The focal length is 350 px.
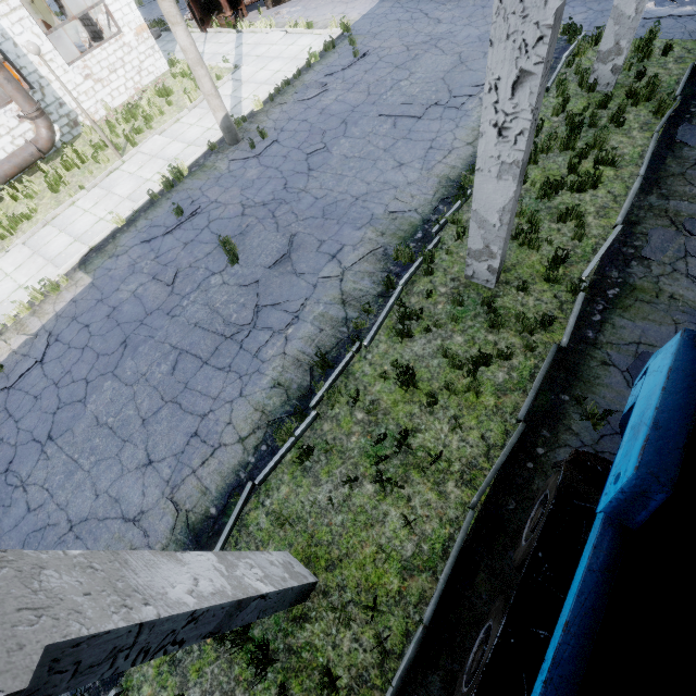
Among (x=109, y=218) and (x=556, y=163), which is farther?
(x=109, y=218)

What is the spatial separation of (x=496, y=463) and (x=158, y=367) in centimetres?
678

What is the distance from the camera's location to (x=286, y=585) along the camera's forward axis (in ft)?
12.6

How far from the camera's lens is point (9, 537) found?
6.19 meters

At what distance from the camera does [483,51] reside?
11.2 meters

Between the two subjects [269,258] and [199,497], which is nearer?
[199,497]

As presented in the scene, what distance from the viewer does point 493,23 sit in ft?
11.7

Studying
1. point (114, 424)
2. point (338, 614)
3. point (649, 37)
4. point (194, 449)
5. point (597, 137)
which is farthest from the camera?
point (649, 37)

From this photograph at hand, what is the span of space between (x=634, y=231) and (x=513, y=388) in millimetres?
4130

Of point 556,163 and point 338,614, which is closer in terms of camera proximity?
point 338,614

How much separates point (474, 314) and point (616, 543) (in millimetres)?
4786

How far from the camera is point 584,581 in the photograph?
2020 mm

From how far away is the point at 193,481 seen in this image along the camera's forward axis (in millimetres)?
5992

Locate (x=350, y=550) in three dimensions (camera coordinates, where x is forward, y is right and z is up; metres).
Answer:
(4.96, 0.04, -2.89)

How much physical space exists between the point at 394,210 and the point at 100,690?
9.78 m

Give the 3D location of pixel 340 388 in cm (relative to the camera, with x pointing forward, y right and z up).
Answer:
(616, -13, -72)

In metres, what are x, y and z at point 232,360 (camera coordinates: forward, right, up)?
(7.11, -2.37, -0.26)

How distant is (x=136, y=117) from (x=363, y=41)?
957cm

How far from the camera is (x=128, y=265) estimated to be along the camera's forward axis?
9.46 metres

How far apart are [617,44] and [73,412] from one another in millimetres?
14754

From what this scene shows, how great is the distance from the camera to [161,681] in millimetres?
4668

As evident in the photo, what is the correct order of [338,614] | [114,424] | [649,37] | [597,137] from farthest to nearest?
[649,37] → [597,137] → [114,424] → [338,614]

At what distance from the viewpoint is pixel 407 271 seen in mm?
7312
